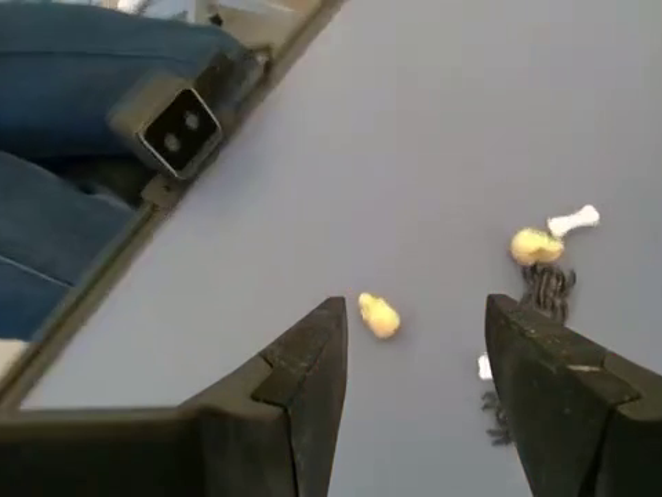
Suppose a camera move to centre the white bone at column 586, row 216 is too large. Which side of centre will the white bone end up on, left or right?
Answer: left
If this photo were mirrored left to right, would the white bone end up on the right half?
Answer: no
